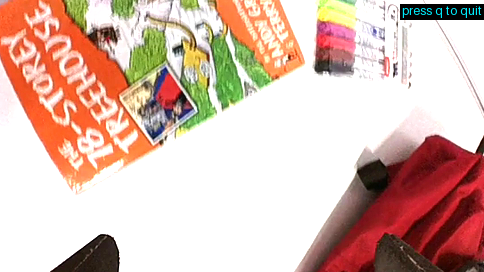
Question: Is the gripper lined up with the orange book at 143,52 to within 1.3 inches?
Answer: no

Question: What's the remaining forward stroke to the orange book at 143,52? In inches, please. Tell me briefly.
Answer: 5 inches more.

